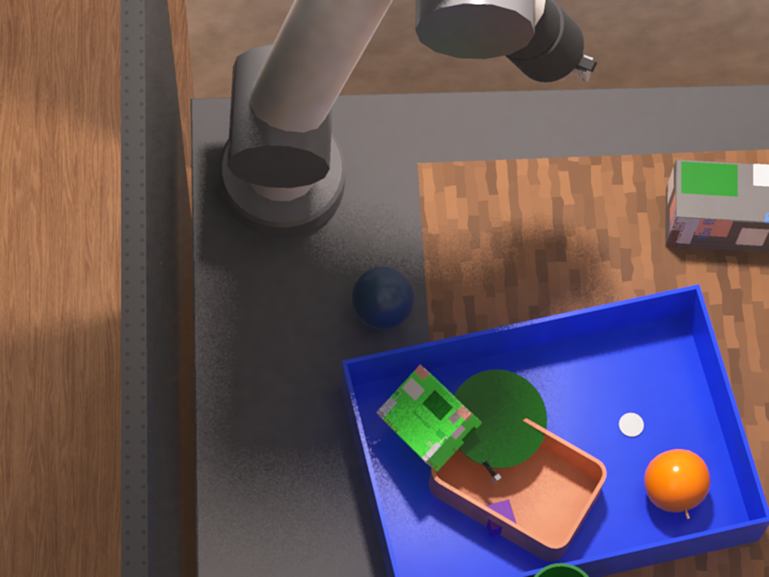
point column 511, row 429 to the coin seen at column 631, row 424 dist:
0.14 m
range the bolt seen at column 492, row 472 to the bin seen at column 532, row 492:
0.07 m
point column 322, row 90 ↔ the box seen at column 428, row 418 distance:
0.35 m
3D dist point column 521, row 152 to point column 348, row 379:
0.36 m
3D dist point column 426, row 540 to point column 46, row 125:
1.11 m
